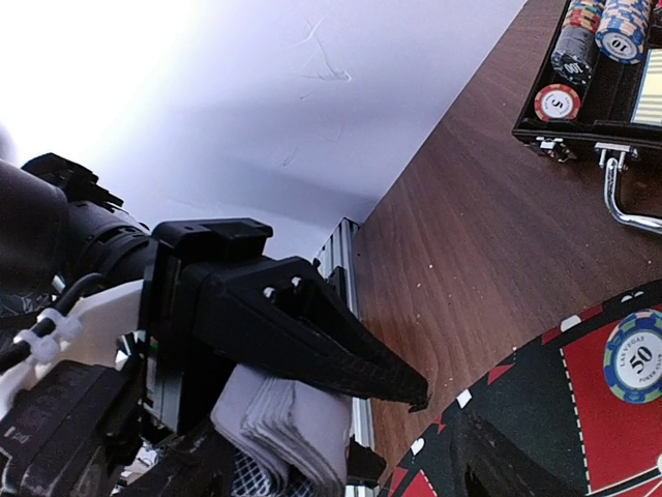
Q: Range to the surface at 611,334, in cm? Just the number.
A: 13.2
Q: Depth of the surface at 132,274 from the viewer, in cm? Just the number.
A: 12.7
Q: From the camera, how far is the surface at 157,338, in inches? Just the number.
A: 4.3
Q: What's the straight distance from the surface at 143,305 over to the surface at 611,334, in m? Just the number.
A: 0.206
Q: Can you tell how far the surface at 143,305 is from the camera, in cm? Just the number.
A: 11.1
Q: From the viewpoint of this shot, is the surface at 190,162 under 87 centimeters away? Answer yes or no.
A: yes
